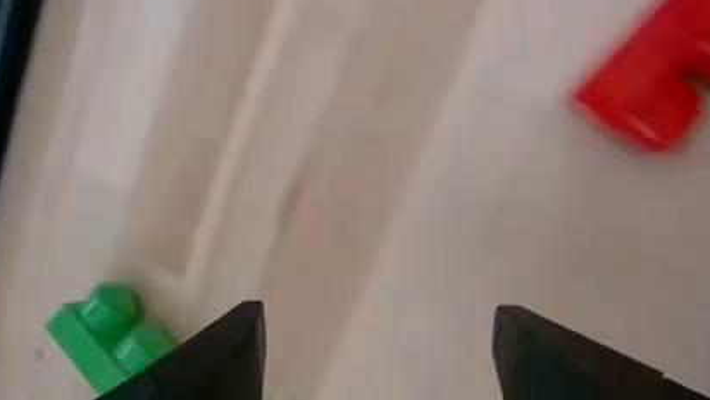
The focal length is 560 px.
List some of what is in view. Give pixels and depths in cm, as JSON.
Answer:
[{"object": "green block", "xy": [109, 333], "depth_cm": 28.4}]

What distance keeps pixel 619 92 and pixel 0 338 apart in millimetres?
374

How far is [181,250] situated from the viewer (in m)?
0.295

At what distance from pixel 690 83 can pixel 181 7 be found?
23.3 cm

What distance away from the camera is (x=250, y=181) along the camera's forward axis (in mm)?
281

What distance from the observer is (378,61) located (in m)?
0.260

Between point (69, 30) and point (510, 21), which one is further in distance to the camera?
point (69, 30)

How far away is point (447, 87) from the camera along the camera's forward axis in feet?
0.824

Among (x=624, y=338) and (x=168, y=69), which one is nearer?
(x=624, y=338)

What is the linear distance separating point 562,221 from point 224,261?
0.163 meters

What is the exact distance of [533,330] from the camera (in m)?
0.092

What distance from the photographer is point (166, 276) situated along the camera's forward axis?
0.980ft

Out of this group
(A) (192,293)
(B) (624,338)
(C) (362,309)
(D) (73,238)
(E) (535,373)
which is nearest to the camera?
(E) (535,373)

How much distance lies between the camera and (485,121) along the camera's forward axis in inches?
9.71

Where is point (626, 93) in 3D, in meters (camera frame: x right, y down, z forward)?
(0.094, -0.037, 0.204)

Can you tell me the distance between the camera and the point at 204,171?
0.289m

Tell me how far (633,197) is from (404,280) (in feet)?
0.328

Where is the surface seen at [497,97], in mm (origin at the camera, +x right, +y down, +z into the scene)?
(60, -43, 245)
